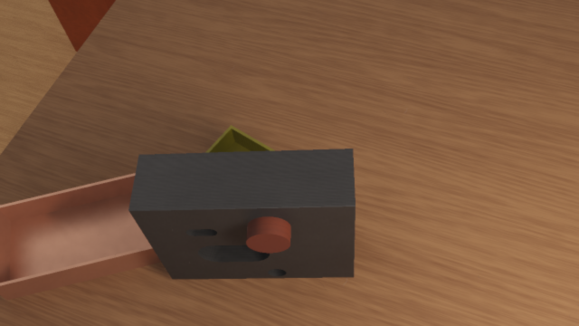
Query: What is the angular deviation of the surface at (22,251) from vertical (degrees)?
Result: 90 degrees.
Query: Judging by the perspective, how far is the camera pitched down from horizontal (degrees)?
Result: 57 degrees.
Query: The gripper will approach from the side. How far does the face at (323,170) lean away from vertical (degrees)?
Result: 90 degrees.
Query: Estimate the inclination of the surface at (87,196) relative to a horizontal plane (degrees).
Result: 90 degrees.
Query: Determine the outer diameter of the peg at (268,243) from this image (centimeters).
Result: 4 centimetres.
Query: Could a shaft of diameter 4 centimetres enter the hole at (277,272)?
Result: No.
